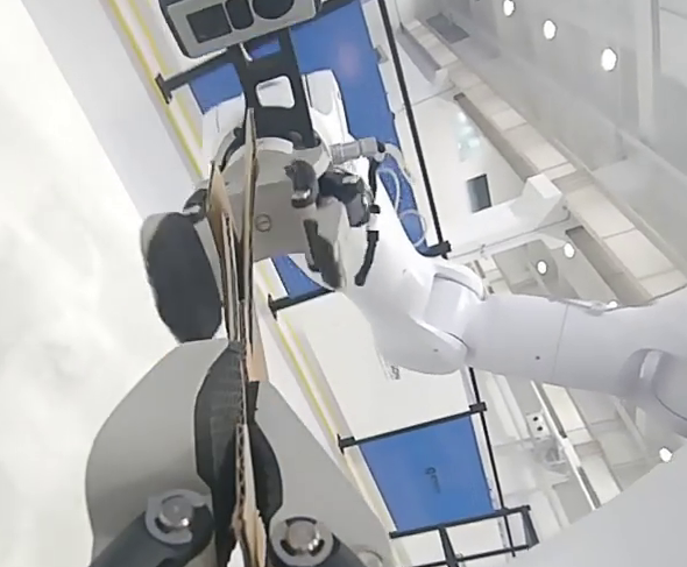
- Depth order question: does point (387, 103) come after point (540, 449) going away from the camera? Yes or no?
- No.
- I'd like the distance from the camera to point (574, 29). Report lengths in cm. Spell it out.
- Six hundred thirty-nine centimetres.
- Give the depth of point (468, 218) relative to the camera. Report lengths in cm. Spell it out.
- Six hundred seventy centimetres.
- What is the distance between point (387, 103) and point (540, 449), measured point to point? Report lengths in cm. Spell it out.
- Three hundred fifty-eight centimetres.
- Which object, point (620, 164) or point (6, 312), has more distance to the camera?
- Point (620, 164).
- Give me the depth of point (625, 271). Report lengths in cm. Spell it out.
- Five hundred seventy-eight centimetres.
